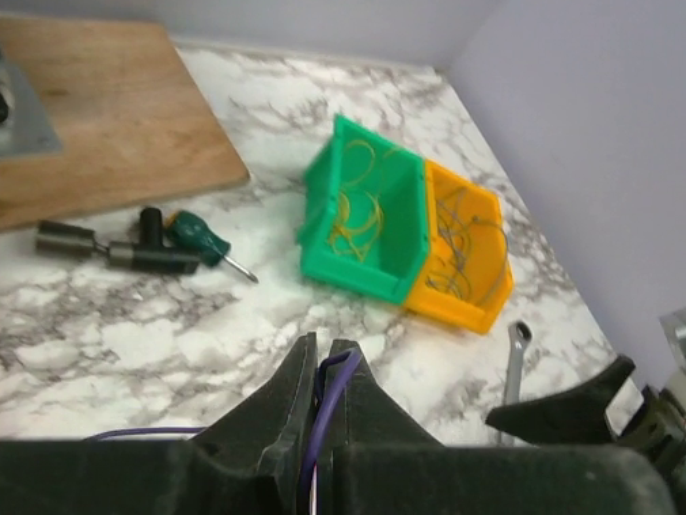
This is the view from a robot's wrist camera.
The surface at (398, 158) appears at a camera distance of 62.2 cm.
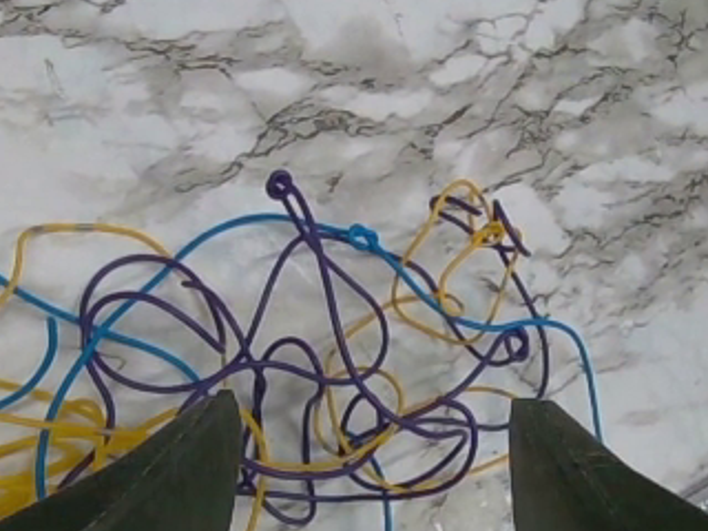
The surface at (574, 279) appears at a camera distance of 30.1 cm.
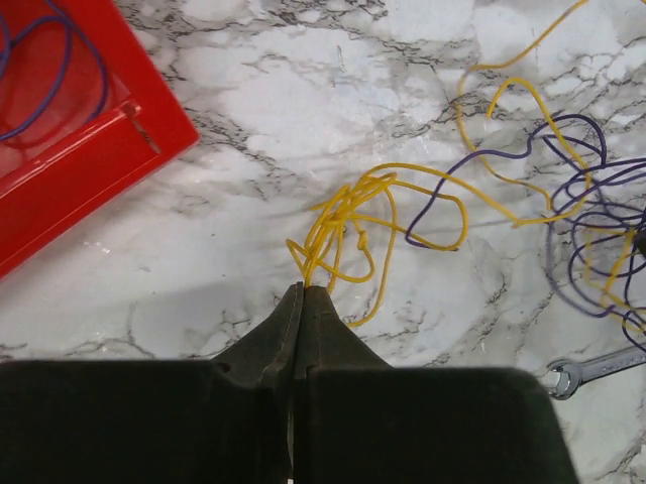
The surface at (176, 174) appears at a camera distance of 17.0 cm.
